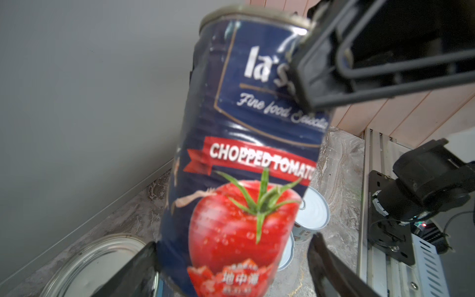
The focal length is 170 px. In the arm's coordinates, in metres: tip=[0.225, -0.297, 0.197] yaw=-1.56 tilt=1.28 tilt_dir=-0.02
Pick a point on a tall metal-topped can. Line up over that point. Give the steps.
Tall metal-topped can: pixel (248, 151)
Spot straight below the gripper: (231, 249)
Gap right in the image ≈ 0.000 m
Gap up in the image ≈ 0.010 m
Image right, in the arm's axes = (cos(yaw), sin(yaw)) = (cos(-1.56), sin(-1.56)) = (0.011, -1.000)
Image up, in the arm's axes = (-sin(yaw), cos(yaw)) = (1.000, 0.011)
Move = gap right * image right + gap up * image up = 0.000 * (0.011, -1.000) + 0.010 * (1.000, 0.011) = (0.010, 0.000) m
Goal = tip + move = (0.225, -0.297) + (0.010, 0.000) = (0.235, -0.297) m
Distance to move = sqrt(0.010^2 + 0.000^2) = 0.010 m
Lined up before the move (within 0.02 m)? 0.010 < 0.02, so yes
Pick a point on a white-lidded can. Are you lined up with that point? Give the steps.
White-lidded can: pixel (312, 219)
Spot straight below the gripper: (231, 249)
Gap right in the image ≈ 0.138 m
Gap up in the image ≈ 0.086 m
Image right, in the arm's axes = (cos(yaw), sin(yaw)) = (cos(-1.56), sin(-1.56)) = (0.011, -1.000)
Image up, in the arm's axes = (-sin(yaw), cos(yaw)) = (1.000, 0.011)
Move = gap right * image right + gap up * image up = 0.138 * (0.011, -1.000) + 0.086 * (1.000, 0.011) = (0.088, -0.137) m
Goal = tip + move = (0.225, -0.297) + (0.088, -0.137) = (0.313, -0.434) m
Distance to move = sqrt(0.088^2 + (-0.137)^2) = 0.163 m
Lined up (within 0.02 m)? 0.163 >= 0.02, so no
